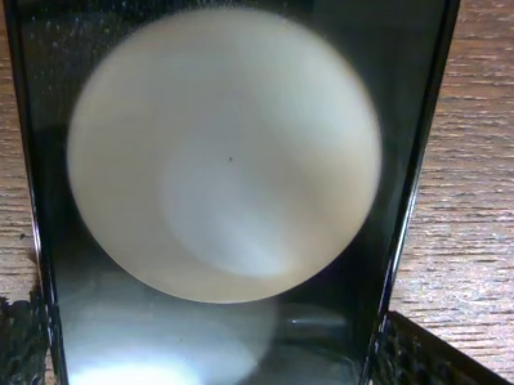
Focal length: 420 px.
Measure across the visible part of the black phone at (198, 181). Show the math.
Physical size ≈ 7.8 cm
Edge pixels: (28, 181), (415, 181)
Size in pixels = 415 − 28 = 387 px
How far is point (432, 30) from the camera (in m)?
0.07
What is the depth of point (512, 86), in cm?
7.9
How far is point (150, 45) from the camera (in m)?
0.07
